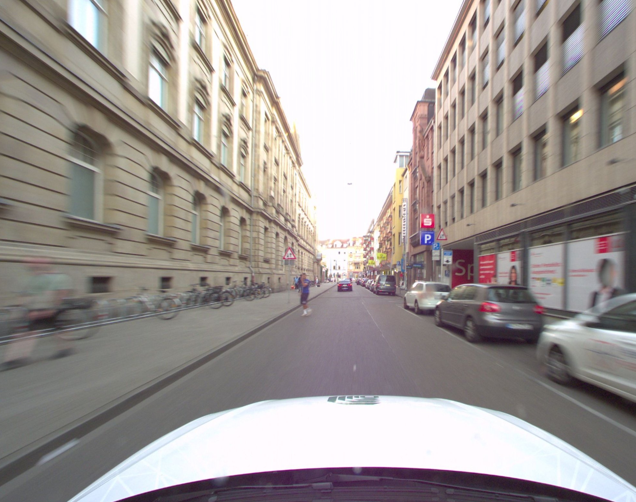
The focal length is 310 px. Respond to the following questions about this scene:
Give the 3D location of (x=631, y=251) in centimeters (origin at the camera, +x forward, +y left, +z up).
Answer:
(774, -856, -1)

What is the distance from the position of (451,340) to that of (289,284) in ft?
96.2

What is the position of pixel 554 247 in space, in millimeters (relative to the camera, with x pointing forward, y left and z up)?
(10988, -8914, 159)

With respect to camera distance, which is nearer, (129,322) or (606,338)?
(606,338)

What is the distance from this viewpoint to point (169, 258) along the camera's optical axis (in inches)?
559

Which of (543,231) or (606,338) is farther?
(543,231)

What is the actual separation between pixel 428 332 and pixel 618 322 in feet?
16.5

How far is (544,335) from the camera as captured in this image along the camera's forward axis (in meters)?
4.65

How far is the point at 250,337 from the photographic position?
8.21 meters

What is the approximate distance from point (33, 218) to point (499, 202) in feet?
57.4

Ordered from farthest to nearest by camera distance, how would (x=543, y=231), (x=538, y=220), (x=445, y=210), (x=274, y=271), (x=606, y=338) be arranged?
(x=274, y=271) > (x=445, y=210) > (x=543, y=231) > (x=538, y=220) > (x=606, y=338)

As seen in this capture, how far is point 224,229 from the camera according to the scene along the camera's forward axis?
21.1m

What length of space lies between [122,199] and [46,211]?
2847 mm

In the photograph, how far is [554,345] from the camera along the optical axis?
4.35 metres

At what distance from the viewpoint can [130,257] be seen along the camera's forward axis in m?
11.6

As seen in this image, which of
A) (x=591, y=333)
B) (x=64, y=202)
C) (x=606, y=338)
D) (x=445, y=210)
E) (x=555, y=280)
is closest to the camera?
(x=606, y=338)

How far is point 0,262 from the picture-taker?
7.33 meters

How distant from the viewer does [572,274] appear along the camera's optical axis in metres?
9.99

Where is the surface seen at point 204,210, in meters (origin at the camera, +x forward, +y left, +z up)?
(17.87, 6.00, 2.08)

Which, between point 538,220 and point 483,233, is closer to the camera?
point 538,220

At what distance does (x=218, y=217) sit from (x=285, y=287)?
1504 cm

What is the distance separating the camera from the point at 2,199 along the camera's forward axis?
7.71 metres

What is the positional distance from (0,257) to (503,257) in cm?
1755
